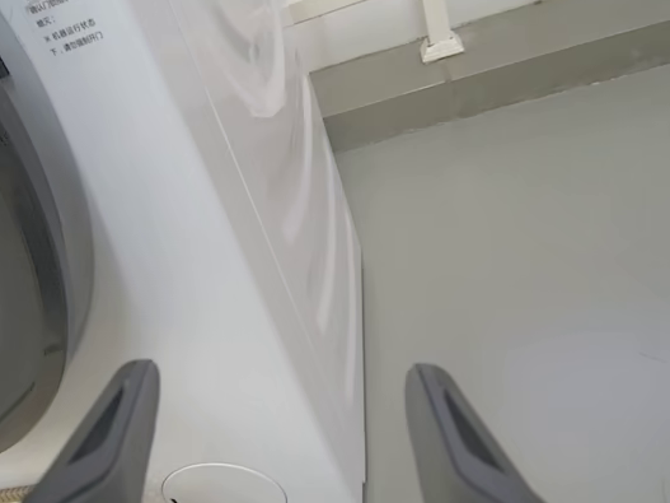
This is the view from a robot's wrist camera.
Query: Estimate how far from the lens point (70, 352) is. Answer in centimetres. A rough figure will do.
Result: 35 cm
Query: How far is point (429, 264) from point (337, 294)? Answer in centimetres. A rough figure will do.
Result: 24 cm
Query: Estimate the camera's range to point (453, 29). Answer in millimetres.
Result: 1211 mm
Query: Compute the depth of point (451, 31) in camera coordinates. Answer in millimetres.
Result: 1099 mm
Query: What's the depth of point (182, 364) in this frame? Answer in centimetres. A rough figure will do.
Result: 41 cm
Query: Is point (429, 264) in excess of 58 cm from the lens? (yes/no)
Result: yes
